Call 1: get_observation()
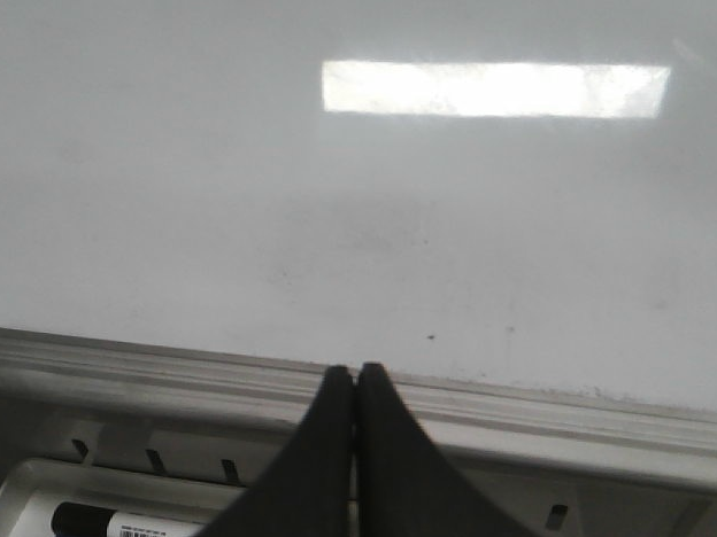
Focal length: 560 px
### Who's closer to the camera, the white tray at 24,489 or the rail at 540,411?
The rail

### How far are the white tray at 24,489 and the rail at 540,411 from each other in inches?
Approximately 9.9 inches

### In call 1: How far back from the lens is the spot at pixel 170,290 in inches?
Approximately 8.5 inches

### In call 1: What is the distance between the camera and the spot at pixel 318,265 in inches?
Approximately 8.5 inches

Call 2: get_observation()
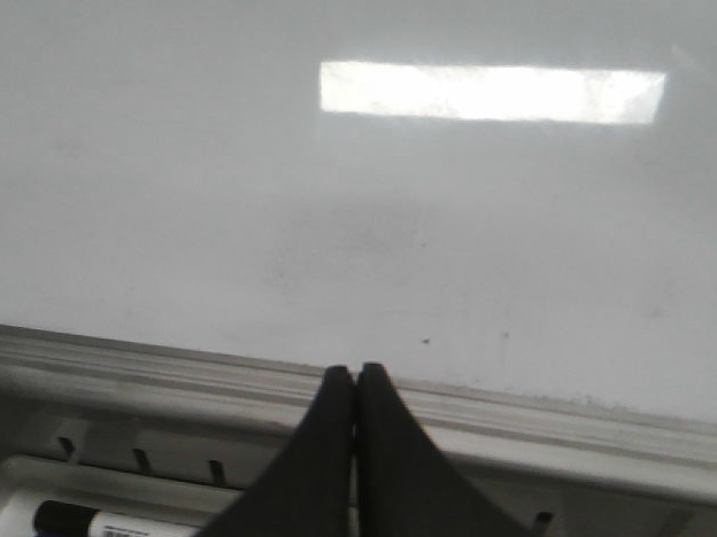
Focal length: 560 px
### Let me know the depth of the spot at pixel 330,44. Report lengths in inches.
Approximately 7.8 inches

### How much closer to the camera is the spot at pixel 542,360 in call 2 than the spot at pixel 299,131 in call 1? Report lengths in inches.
1.4 inches

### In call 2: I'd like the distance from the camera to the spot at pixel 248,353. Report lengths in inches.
Approximately 8.0 inches

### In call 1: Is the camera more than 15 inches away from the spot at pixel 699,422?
No

